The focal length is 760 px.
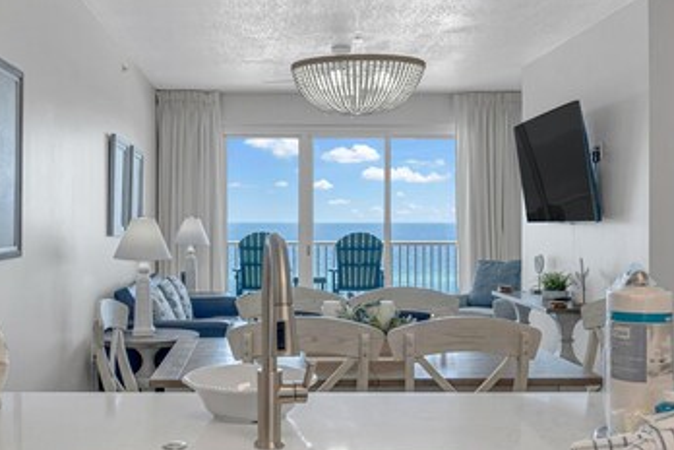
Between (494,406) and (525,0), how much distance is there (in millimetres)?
3567

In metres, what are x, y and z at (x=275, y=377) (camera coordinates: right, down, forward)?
(-0.11, 0.27, 1.32)

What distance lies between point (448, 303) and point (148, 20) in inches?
103

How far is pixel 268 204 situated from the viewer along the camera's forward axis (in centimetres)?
801

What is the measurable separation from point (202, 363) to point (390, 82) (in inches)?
68.9

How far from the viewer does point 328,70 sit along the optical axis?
3.84 m

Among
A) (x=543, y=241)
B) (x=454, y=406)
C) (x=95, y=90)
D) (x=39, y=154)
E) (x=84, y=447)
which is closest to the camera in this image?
(x=84, y=447)

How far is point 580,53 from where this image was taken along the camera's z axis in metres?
5.56

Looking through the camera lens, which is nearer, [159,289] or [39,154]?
[39,154]

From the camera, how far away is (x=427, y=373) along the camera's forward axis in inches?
110

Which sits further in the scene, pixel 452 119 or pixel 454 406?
pixel 452 119

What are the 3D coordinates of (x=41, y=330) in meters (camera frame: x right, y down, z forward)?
(-1.40, 0.50, 3.48)

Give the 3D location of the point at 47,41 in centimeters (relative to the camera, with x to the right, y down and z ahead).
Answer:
(-142, -89, 361)

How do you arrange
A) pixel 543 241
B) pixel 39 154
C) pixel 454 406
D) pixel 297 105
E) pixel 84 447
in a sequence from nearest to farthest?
pixel 84 447, pixel 454 406, pixel 39 154, pixel 543 241, pixel 297 105

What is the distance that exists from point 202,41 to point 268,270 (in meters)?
4.47

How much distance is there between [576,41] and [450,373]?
355 centimetres

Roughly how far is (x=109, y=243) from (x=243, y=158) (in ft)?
10.4

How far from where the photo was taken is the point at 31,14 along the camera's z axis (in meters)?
3.37

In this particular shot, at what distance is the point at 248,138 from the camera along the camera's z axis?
7854 millimetres

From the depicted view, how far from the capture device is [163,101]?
24.4 feet

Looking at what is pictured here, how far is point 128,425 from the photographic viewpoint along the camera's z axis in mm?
1448

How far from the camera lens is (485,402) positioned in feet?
5.62

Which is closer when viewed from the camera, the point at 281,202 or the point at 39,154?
the point at 39,154
